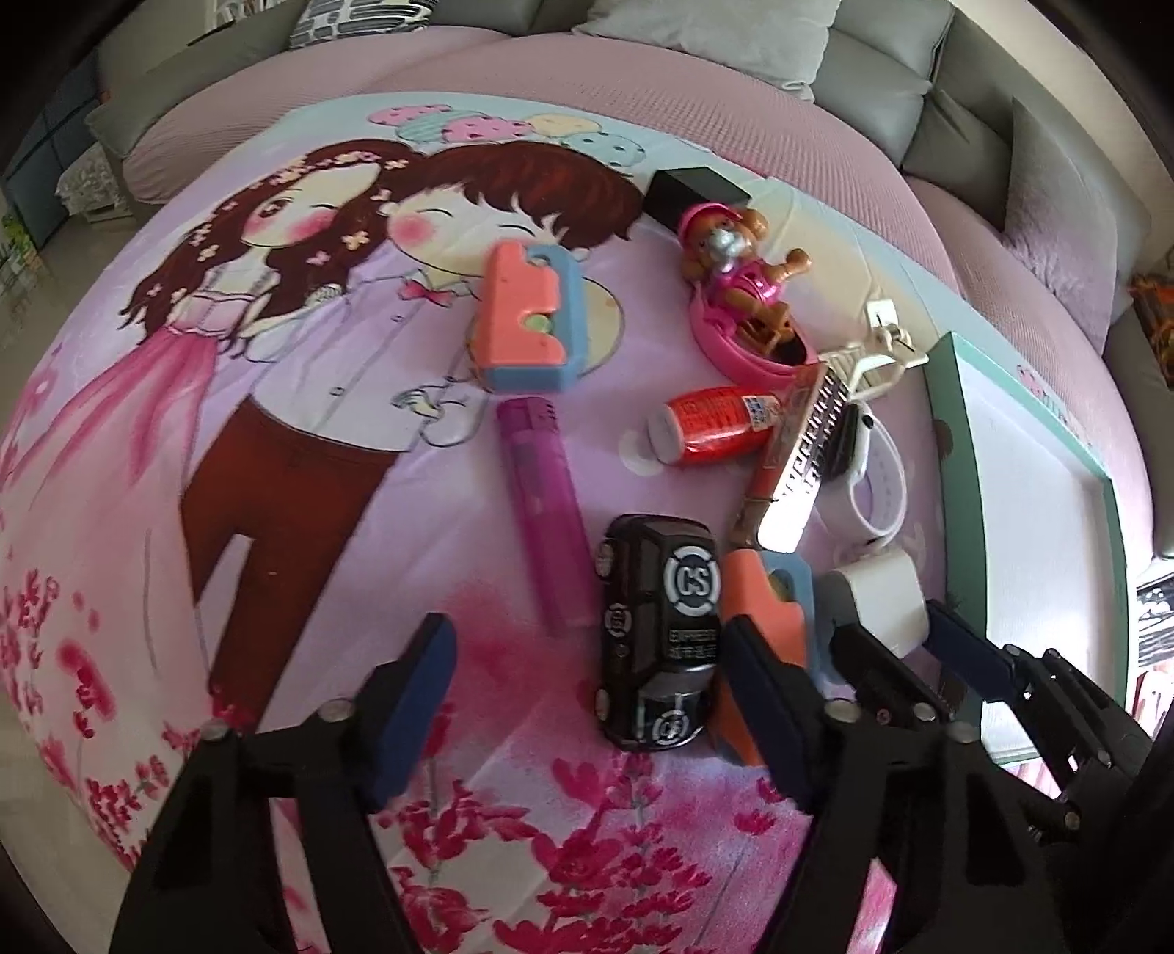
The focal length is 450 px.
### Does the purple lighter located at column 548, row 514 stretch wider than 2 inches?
No

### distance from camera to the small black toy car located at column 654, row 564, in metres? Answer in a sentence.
The small black toy car located at column 654, row 564 appears at a camera distance of 0.118 metres.

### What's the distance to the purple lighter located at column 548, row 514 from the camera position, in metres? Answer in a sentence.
The range from the camera to the purple lighter located at column 548, row 514 is 0.141 metres.

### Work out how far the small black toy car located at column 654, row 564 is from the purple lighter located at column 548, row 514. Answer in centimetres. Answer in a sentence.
A string stretched from the small black toy car located at column 654, row 564 to the purple lighter located at column 548, row 514 would measure 4.0 centimetres.

